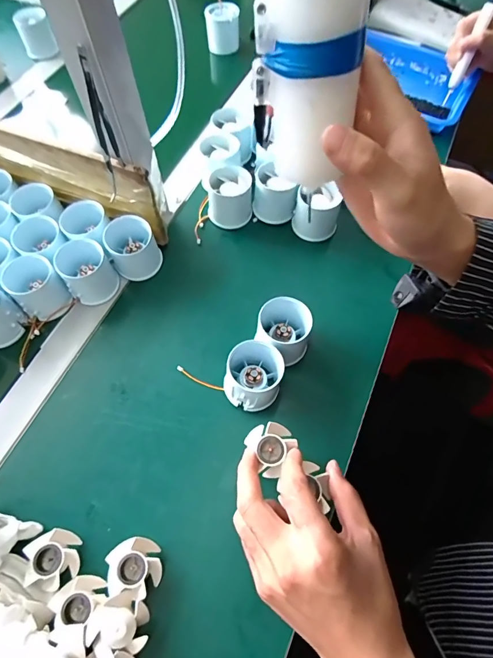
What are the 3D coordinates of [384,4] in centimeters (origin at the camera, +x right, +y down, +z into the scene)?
(24.2, -56.7, 69.1)

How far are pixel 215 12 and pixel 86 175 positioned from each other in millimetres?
439

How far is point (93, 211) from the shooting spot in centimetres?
45.1

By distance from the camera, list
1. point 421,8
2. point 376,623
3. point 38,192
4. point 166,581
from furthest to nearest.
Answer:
point 421,8
point 38,192
point 166,581
point 376,623

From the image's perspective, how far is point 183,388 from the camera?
0.388m

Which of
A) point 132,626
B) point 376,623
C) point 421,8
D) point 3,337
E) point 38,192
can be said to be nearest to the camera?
point 376,623

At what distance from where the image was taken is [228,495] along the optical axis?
0.344m

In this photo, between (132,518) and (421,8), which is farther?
(421,8)

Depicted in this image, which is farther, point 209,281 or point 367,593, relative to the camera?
point 209,281

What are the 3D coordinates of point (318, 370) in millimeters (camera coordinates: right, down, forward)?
(76, 45, 403)

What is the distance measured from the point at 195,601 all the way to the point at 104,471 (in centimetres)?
13.6

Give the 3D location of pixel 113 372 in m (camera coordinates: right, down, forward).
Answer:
(-0.140, 0.046, 0.398)

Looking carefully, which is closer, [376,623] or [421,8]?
[376,623]

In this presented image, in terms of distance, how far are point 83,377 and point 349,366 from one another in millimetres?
282

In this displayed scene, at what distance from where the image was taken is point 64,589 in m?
0.296

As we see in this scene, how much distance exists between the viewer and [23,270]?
425mm

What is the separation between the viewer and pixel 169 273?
459 mm

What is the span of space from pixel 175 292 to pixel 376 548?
320 mm

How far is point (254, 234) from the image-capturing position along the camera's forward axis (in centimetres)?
49.0

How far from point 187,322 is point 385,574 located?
11.63 inches

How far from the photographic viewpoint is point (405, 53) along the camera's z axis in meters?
0.651

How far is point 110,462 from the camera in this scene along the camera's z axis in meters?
0.355

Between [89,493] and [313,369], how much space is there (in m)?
0.246
